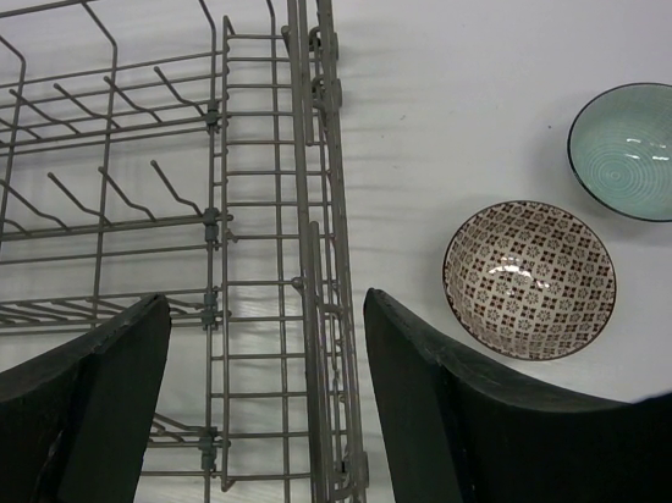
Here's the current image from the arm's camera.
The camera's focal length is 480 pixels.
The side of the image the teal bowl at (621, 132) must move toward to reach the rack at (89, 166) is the left.
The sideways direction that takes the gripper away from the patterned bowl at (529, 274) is left.
